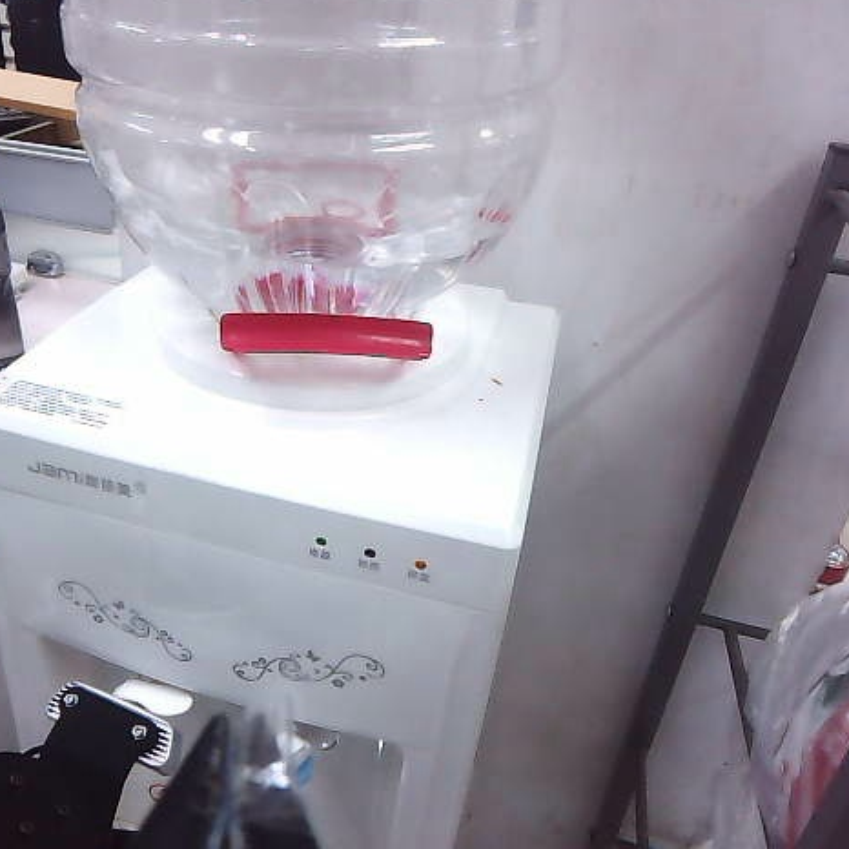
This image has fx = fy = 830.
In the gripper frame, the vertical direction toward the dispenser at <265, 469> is down.
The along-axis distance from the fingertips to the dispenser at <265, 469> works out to 264 mm.
